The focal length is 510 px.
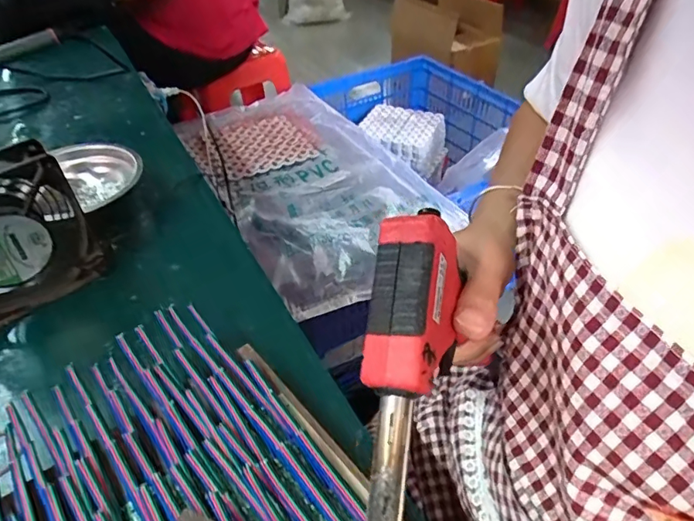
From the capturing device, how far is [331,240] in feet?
2.906

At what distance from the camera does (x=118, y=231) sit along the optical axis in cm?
48.4

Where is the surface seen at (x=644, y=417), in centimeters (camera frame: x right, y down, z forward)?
(11.9, 6.3, 20.3)

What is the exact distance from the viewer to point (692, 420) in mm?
189

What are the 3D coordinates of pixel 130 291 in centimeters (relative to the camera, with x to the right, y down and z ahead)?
(-18.4, 2.7, 43.1)

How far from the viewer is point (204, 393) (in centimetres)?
30.6

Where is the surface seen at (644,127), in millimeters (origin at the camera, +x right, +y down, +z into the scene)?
(128, -57, 220)

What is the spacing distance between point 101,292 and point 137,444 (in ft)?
0.622

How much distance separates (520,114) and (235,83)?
1.297 metres

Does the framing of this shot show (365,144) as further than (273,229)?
Yes

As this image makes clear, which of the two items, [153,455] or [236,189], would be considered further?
[236,189]

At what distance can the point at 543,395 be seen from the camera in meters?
0.277

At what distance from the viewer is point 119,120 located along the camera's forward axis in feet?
2.193

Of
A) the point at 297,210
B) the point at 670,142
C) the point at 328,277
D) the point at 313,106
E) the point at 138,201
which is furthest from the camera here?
the point at 313,106

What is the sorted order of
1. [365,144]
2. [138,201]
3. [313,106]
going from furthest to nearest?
[313,106] → [365,144] → [138,201]

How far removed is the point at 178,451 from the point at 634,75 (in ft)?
0.964

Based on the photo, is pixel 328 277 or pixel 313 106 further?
pixel 313 106

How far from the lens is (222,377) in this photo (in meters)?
0.312

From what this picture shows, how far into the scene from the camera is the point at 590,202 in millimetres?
238

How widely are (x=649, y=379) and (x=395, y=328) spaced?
0.337ft

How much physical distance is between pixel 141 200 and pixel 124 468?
0.298 meters

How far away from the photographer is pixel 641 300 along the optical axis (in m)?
0.208

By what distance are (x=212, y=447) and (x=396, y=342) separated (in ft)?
0.446
